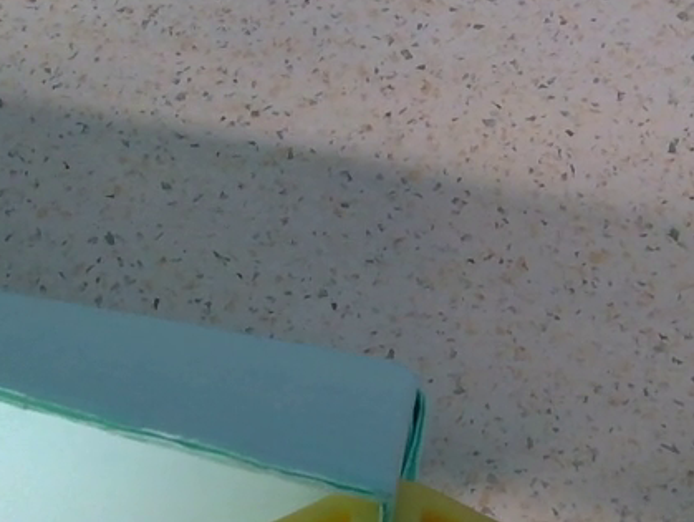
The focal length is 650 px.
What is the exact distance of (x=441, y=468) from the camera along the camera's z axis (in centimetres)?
19.4

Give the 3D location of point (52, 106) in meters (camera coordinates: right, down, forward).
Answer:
(-0.109, -0.057, 0.245)

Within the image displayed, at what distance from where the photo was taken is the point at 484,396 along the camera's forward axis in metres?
0.199

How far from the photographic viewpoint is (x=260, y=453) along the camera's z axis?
0.082 meters

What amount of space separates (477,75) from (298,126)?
6.6 cm

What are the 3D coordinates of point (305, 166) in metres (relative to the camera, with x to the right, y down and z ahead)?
(-0.014, -0.033, 0.228)

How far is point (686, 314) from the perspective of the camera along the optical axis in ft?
0.657

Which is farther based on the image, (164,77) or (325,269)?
(164,77)

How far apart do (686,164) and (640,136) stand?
1.8cm

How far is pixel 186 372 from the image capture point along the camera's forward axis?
10.2cm

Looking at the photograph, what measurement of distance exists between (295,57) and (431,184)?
71mm

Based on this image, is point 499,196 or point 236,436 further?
point 499,196

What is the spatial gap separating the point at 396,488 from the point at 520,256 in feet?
0.467

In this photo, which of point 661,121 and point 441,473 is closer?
point 441,473

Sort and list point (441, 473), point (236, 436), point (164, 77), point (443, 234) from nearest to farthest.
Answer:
point (236, 436) < point (441, 473) < point (443, 234) < point (164, 77)

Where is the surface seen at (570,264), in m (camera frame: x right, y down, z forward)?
(0.073, 0.001, 0.209)

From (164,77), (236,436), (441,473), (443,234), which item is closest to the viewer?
(236,436)

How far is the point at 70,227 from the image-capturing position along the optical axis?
23.0 centimetres

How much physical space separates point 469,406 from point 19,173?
0.178 m

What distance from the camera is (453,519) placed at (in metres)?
0.078

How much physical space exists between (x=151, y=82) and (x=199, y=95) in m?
0.020

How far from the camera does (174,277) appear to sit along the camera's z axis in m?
0.221

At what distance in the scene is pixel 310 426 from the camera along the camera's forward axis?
90 mm
